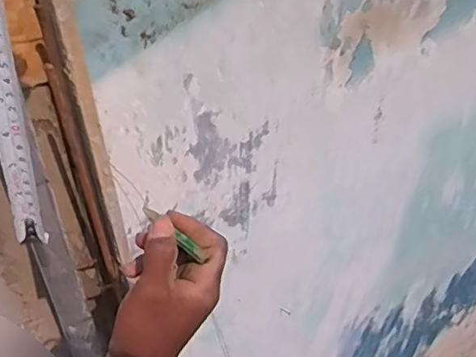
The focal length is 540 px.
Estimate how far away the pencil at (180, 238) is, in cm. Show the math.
Opposite edges: (146, 207), (203, 263)
Physical size across the line of sight ~ 6.1 cm
Size in the image = sqrt((203 - 146)**2 + (263 - 207)**2) = 80 px
Distance = focal length * physical size / size in the image = 540 * 6.1 / 80 = 41.2 cm
